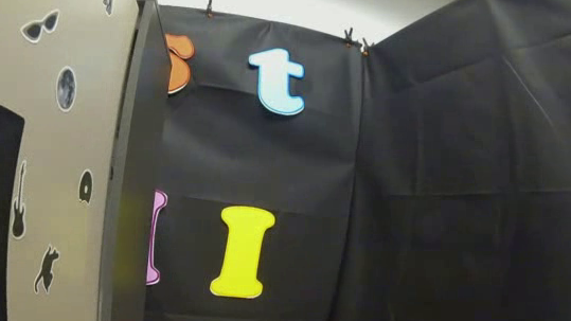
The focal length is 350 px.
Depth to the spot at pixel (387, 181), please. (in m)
0.993
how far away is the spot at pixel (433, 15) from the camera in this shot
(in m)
0.916
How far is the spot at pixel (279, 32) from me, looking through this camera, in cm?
114.1
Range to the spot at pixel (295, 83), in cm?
110.5
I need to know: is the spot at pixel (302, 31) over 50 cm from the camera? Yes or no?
yes
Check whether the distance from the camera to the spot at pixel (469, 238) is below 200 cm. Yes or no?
yes
